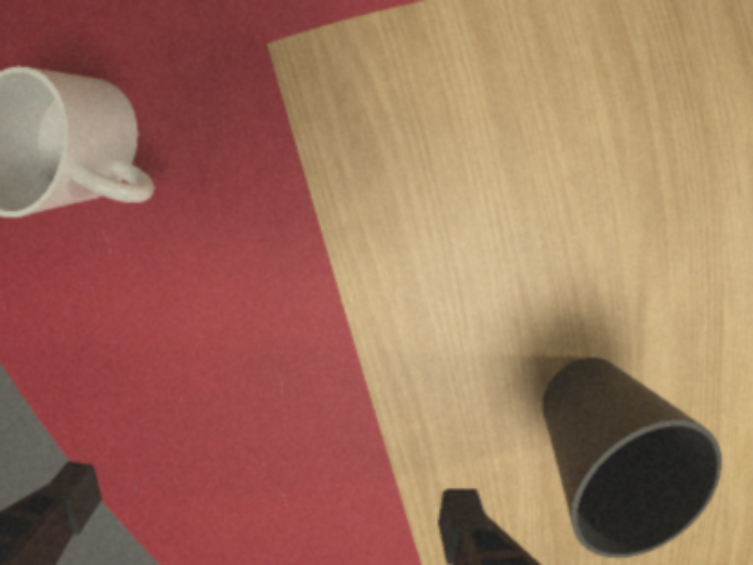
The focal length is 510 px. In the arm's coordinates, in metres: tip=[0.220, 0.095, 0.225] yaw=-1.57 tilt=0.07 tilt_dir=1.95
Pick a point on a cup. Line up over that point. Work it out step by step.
Cup: pixel (640, 472)
Going straight down, the gripper lands at: (336, 287)
Gap right in the picture ≈ 0.198 m
Gap up in the picture ≈ -0.089 m
Picture right, in the arm's axes = (cos(yaw), sin(yaw)) = (cos(-1.57), sin(-1.57)) = (0.001, -1.000)
Picture up, in the arm's axes = (-sin(yaw), cos(yaw)) = (1.000, 0.001)
Move = gap right × picture right + gap up × picture up = 0.198 × (0.001, -1.000) + (-0.089) × (1.000, 0.001) = (-0.089, -0.198) m
Goal = tip + move = (0.220, 0.095) + (-0.089, -0.198) = (0.131, -0.103) m
Distance to move = √((-0.089)² + (-0.198)²) = 0.217 m
Lined up before moving (within 0.02 m)? 0.217 ≥ 0.02, so no
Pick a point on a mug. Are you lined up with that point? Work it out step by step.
Mug: pixel (31, 143)
Going straight down, the gripper lands at: (336, 287)
Gap right in the picture ≈ -0.206 m
Gap up in the picture ≈ 0.092 m
Picture right, in the arm's axes = (cos(yaw), sin(yaw)) = (cos(-1.57), sin(-1.57)) = (0.001, -1.000)
Picture up, in the arm's axes = (-sin(yaw), cos(yaw)) = (1.000, 0.001)
Move = gap right × picture right + gap up × picture up = -0.206 × (0.001, -1.000) + 0.092 × (1.000, 0.001) = (0.092, 0.206) m
Goal = tip + move = (0.220, 0.095) + (0.092, 0.206) = (0.312, 0.301) m
Distance to move = √(0.092² + 0.206²) = 0.226 m
Lined up (within 0.02 m)? 0.226 ≥ 0.02, so no
